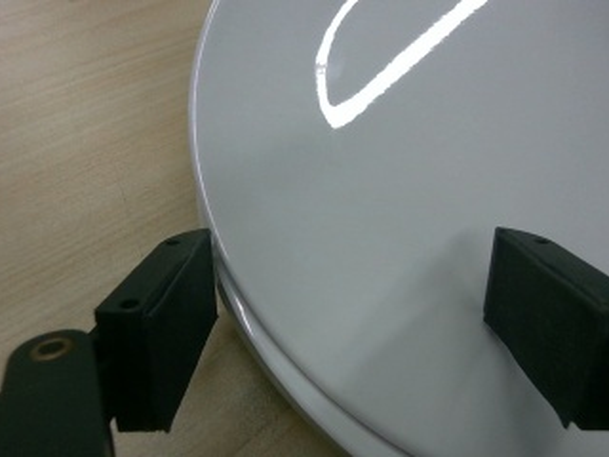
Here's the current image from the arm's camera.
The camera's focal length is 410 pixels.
In this image, pixel (8, 202) is behind pixel (510, 235) by roughly 4.7 cm.
In this image, pixel (179, 84) is behind pixel (571, 278) by roughly 9.8 cm.
In this image, pixel (177, 73) is behind pixel (155, 337) by roughly 10.1 cm.
The distance from the camera to pixel (223, 334) is 11.5 cm.
